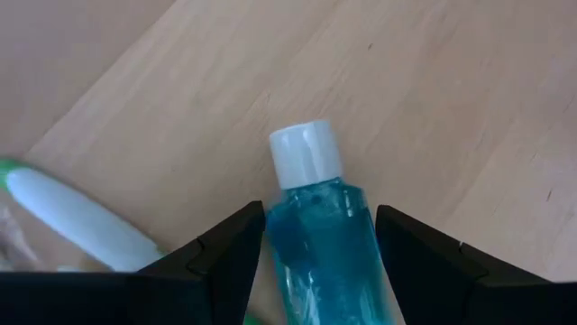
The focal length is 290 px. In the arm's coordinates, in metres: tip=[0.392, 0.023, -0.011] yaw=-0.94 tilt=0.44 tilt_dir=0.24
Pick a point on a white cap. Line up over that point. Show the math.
White cap: pixel (306, 154)
Where the gripper would land: (318, 216)
Gap right in the image ≈ -0.008 m
Gap up in the image ≈ 0.022 m
Image right, in the arm's axes = (cos(yaw), sin(yaw)) = (cos(-0.94), sin(-0.94)) = (0.590, -0.808)
Image up, in the arm's axes = (-sin(yaw), cos(yaw)) = (0.808, 0.590)
Move = gap right × image right + gap up × image up = -0.008 × (0.590, -0.808) + 0.022 × (0.808, 0.590) = (0.013, 0.019) m
New position = tip + move = (0.392, 0.023) + (0.013, 0.019) = (0.405, 0.042) m
Length of the move = √(0.013² + 0.019²) = 0.023 m
Lined up already (within 0.02 m)? 0.023 ≥ 0.02, so no
